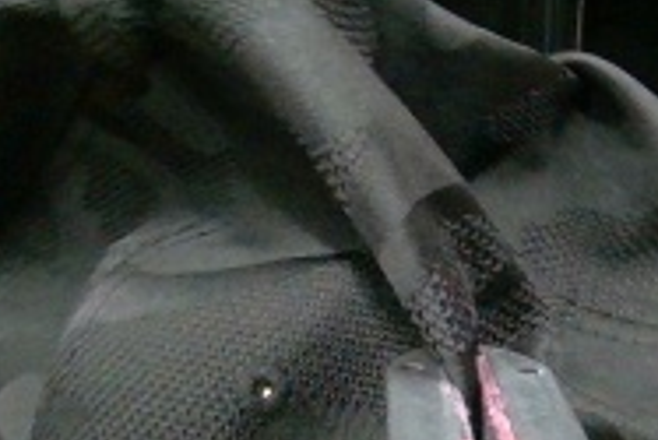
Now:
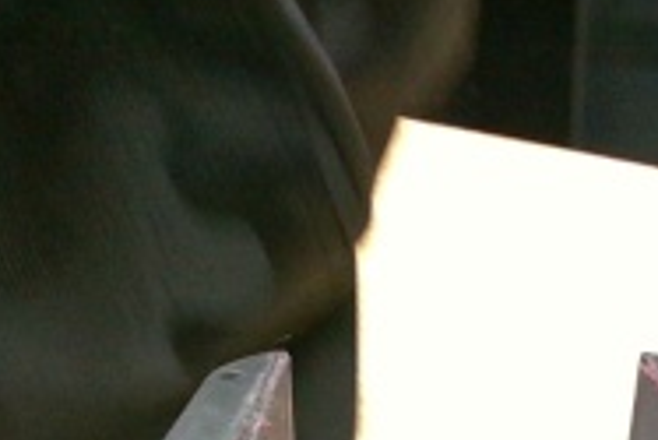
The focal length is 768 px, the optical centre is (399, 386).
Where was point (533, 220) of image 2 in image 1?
hidden
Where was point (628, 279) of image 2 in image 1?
out of view
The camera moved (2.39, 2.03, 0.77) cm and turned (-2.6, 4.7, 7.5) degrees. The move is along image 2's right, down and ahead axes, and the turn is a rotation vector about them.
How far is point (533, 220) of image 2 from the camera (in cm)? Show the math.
Same point in image 1: hidden, so can't triangulate
Depth by eye ≈ 50.0 cm
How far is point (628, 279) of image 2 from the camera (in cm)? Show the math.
Same point in image 1: out of view, so can't triangulate
Depth by eye ≈ 42.8 cm
